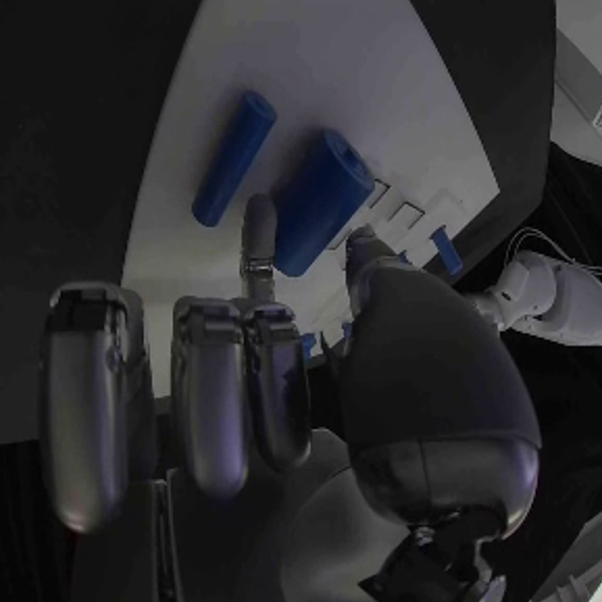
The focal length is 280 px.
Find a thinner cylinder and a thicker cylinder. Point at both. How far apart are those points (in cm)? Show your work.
Thinner cylinder: at (234, 155), depth: about 9.6 cm
Thicker cylinder: at (323, 198), depth: about 11.9 cm
Difference in the image plane: about 3.4 cm
Depth difference = 11.9 - 9.6 = 2.3 cm
Total distance = sqrt(difference in the image plane^2 + depth difference^2) = sqrt(3.4^2 + 2.3^2) = 4.1 cm
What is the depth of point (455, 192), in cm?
24.9
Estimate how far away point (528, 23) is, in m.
0.127
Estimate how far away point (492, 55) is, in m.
0.136
